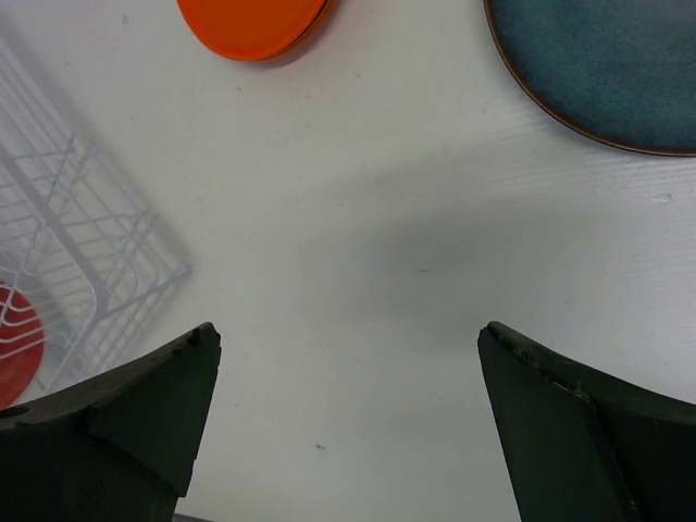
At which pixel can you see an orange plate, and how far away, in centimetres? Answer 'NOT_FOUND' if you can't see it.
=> column 251, row 24, 30.6cm
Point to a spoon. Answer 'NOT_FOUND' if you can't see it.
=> NOT_FOUND
